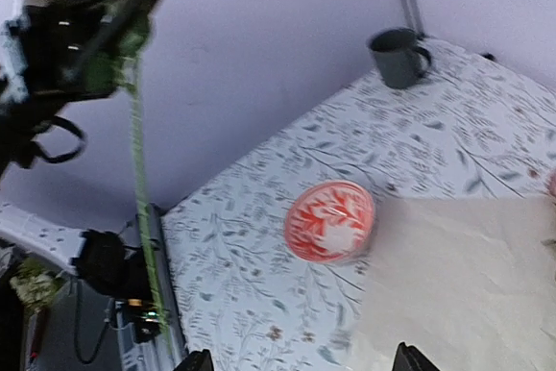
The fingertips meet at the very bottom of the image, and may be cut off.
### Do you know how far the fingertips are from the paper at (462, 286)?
29.2 cm

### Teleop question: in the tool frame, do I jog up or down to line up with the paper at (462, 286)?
down

